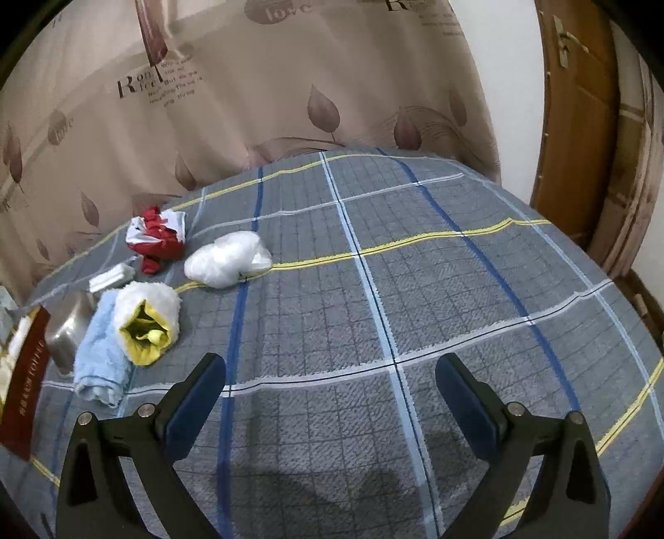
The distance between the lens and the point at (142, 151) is 329 millimetres.
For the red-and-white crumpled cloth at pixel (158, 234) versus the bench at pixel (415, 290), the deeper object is the red-and-white crumpled cloth.
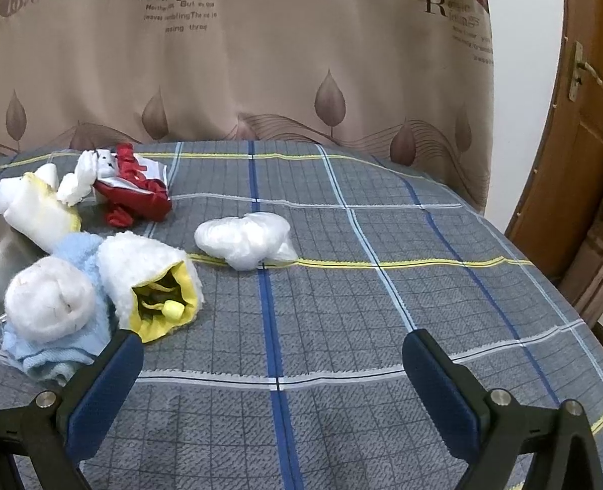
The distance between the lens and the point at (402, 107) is 477 millimetres.
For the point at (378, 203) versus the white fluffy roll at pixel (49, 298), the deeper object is the point at (378, 203).
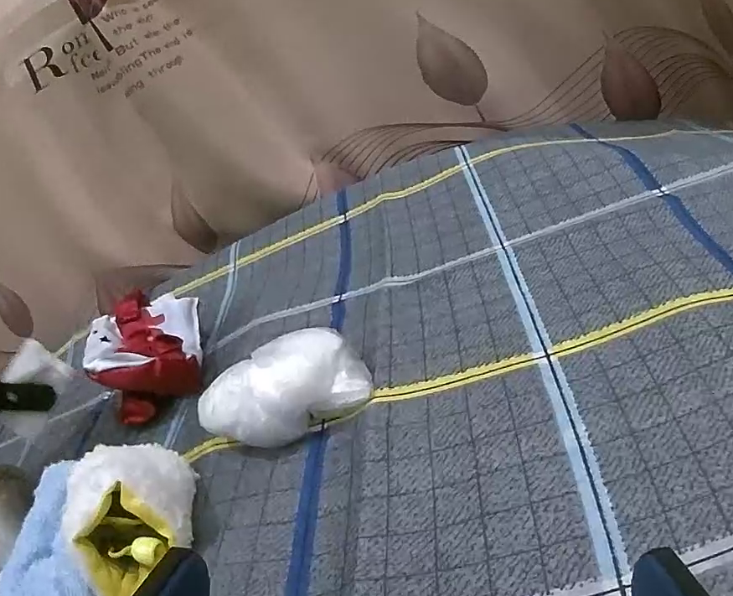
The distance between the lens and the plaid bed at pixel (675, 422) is 146 millimetres.
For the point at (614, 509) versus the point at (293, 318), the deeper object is the point at (293, 318).
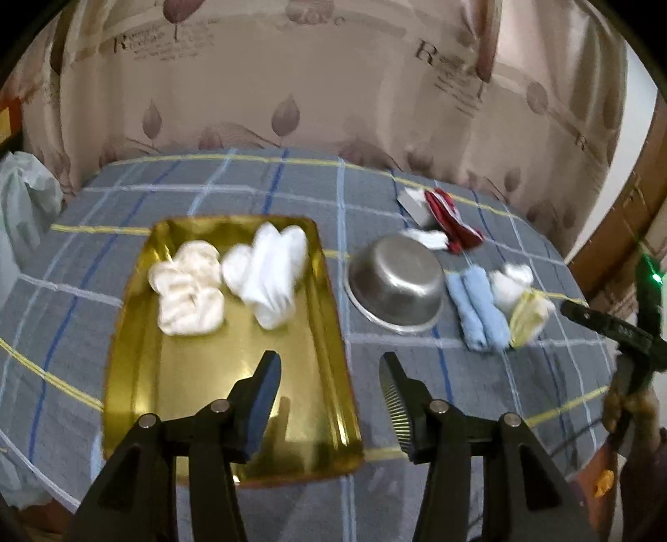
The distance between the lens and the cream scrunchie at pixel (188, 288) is 197 millimetres.
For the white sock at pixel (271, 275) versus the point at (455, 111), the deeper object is the point at (455, 111).
